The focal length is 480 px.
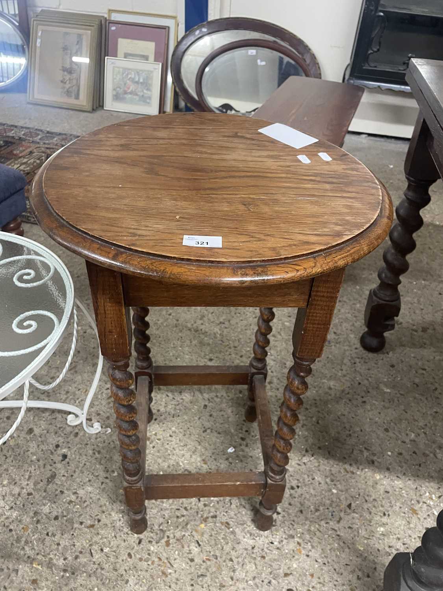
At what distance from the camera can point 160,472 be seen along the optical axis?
1.37 meters

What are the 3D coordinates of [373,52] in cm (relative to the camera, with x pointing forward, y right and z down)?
(294, 92, -147)

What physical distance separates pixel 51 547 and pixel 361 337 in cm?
121

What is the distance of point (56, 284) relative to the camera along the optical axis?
119cm

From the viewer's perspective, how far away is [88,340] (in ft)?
5.80

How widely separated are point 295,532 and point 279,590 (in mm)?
150

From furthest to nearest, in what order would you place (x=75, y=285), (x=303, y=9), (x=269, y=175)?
(x=303, y=9) → (x=75, y=285) → (x=269, y=175)

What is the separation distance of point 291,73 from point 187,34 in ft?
2.37

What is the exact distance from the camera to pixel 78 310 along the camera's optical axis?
191cm

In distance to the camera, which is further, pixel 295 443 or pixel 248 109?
pixel 248 109

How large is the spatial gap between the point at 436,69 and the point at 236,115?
1.96 feet

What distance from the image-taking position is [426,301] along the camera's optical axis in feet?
6.66

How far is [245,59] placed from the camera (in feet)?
10.3

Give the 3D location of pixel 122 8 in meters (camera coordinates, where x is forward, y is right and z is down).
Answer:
(3.37, -0.69, -2.00)

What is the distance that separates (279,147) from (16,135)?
253 cm

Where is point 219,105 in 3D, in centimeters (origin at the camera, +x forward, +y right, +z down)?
(323, -2, -127)

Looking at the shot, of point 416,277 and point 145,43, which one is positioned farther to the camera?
point 145,43

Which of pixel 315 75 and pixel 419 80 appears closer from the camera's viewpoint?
pixel 419 80

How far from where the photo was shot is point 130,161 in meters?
0.95

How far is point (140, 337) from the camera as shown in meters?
1.34

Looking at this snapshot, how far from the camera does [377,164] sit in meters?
3.03

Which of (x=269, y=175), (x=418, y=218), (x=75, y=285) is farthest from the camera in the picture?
(x=75, y=285)

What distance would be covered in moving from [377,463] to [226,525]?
1.59ft
